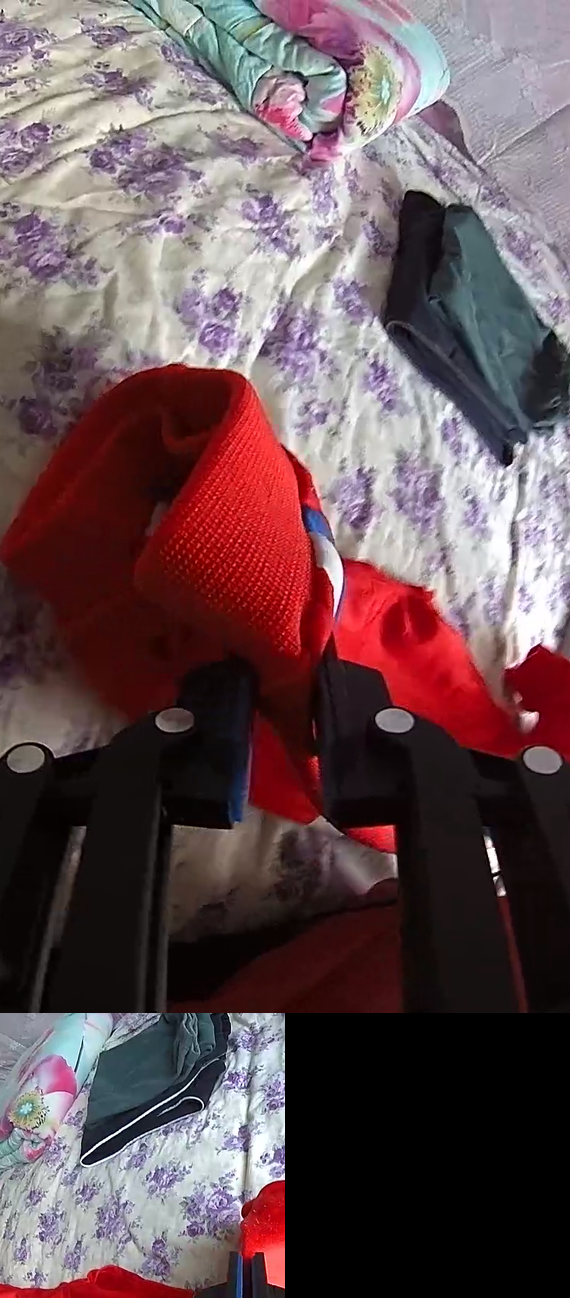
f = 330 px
Find the distance between the flowered quilt roll @ <39, 1092> and the point at <217, 1175>.
Options: 472 millimetres | 983 millimetres | 227 millimetres
472 millimetres
distance camera the flowered quilt roll @ <39, 1092>
Options: 666 millimetres | 406 millimetres
666 millimetres
Depth of the point at <118, 1111> from the viewer?
Options: 493 millimetres | 702 millimetres
493 millimetres
For the point at <93, 1195> and the point at <229, 1195>, which is farther from the camera?
Options: the point at <229, 1195> | the point at <93, 1195>
the point at <93, 1195>
